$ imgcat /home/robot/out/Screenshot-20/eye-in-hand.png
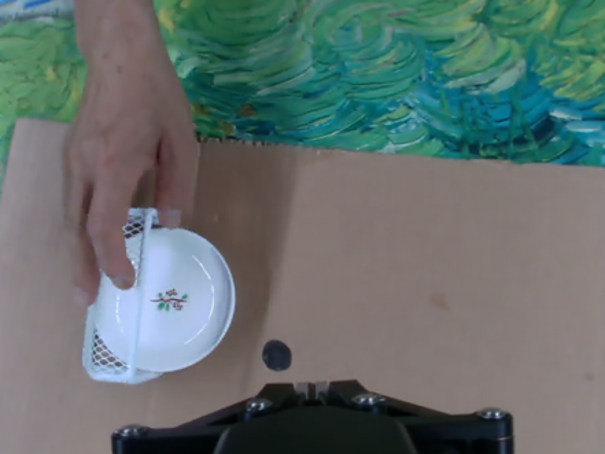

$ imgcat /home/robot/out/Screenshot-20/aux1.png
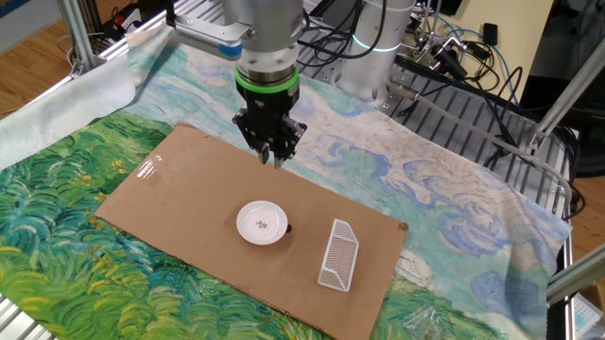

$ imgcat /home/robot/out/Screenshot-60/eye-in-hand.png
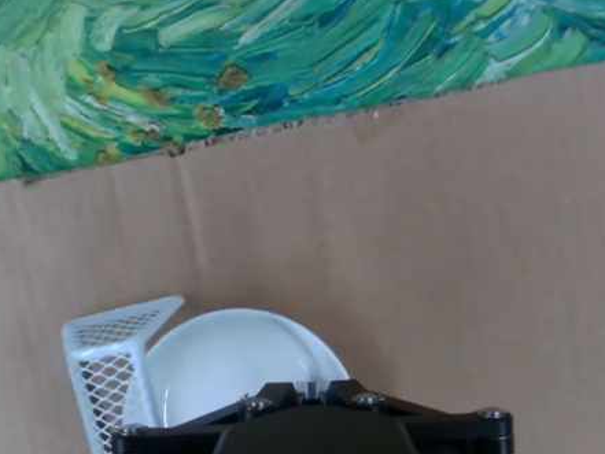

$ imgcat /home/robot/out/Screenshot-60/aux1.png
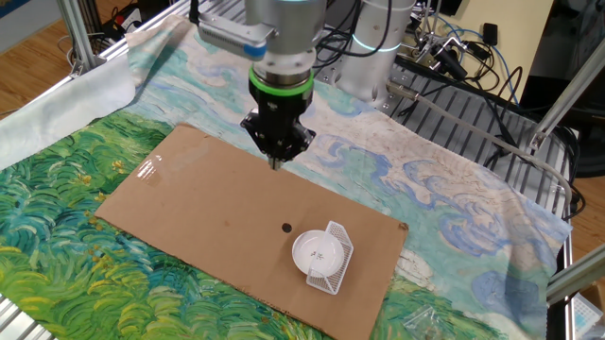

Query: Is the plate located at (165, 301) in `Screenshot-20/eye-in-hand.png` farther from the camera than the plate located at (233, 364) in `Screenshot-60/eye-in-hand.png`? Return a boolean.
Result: True
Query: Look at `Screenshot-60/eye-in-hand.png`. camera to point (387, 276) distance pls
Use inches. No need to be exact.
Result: ~11 inches
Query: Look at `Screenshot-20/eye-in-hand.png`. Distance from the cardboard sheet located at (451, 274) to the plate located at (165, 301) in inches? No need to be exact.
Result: ~8 inches
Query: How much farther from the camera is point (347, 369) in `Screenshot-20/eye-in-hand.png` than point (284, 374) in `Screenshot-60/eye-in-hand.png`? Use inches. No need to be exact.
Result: 7 inches
